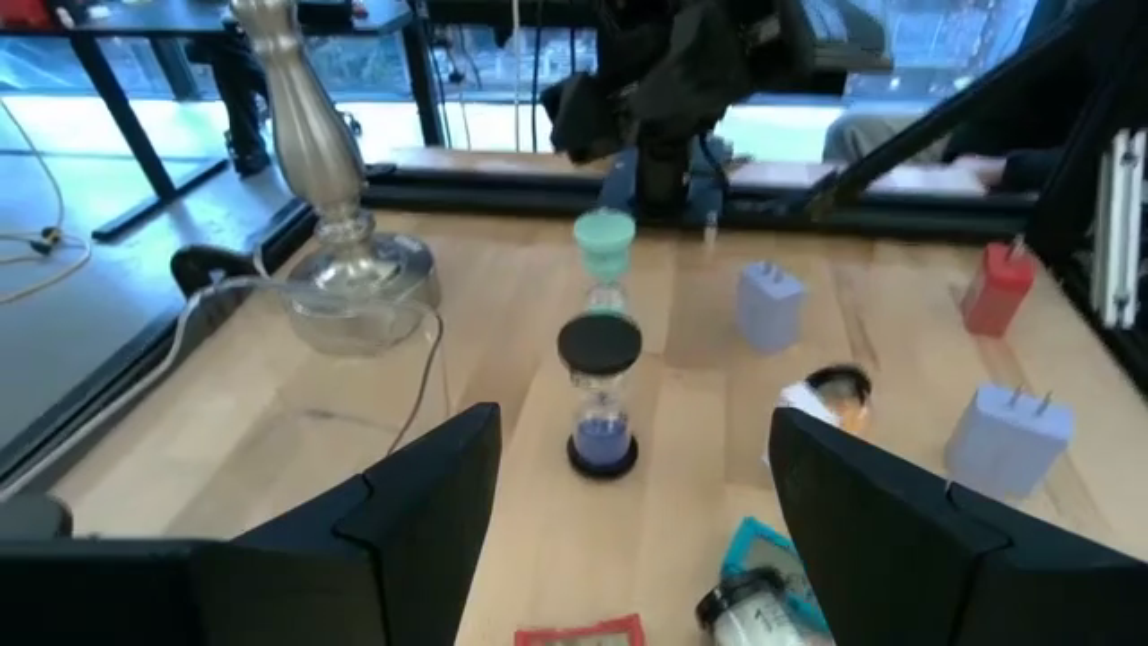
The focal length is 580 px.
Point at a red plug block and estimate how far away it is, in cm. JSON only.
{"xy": [1001, 284], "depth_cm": 42.6}
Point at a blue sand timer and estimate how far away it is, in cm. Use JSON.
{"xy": [600, 338], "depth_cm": 31.7}
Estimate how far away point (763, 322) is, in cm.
43.4
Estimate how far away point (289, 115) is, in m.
0.397
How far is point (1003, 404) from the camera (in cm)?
32.5
